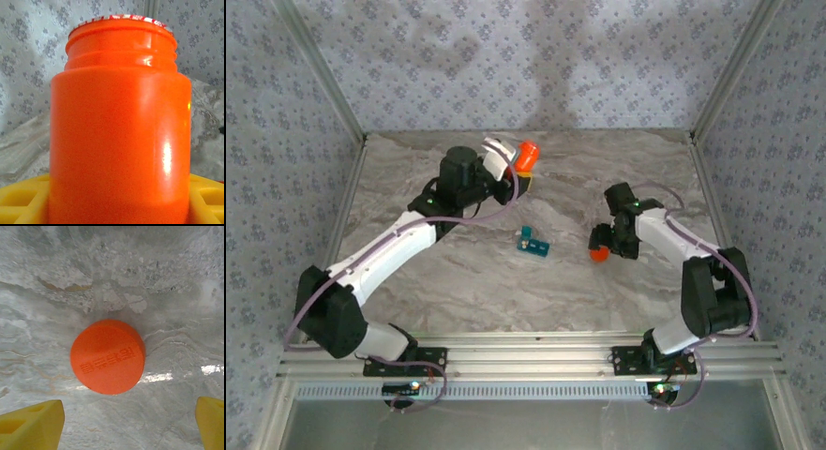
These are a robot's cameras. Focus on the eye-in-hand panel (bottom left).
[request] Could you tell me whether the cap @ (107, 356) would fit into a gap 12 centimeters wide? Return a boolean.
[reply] true
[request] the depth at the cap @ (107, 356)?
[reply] about 120 millimeters
